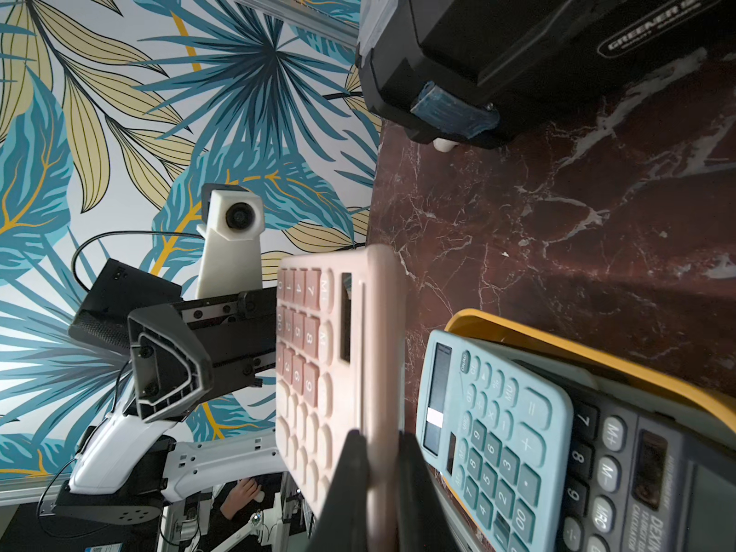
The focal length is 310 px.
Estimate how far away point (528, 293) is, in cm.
31.7
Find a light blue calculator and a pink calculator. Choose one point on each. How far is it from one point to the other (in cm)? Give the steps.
Light blue calculator: pixel (493, 418), depth ≈ 22.3 cm
Pink calculator: pixel (340, 292), depth ≈ 12.7 cm
Difference in the image plane ≈ 13.2 cm
Depth difference = 22.3 − 12.7 = 9.6 cm
Total distance = √(difference in the image plane² + depth difference²) = √(13.2² + 9.6²) = 16.3 cm
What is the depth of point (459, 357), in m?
0.274
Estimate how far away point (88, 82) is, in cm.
58.2
